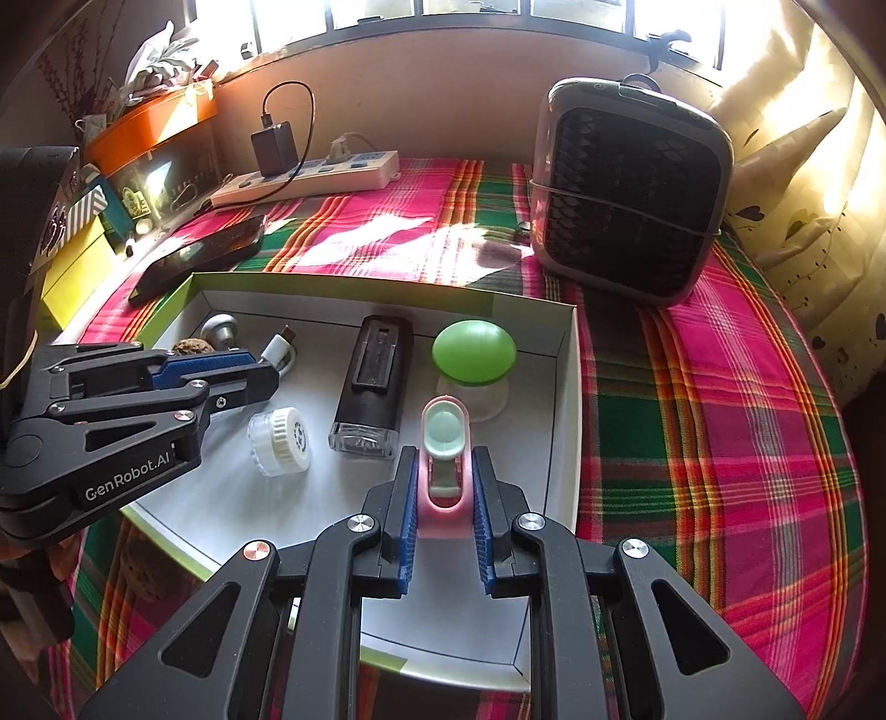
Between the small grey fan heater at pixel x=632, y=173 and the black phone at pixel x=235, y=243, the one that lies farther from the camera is the black phone.
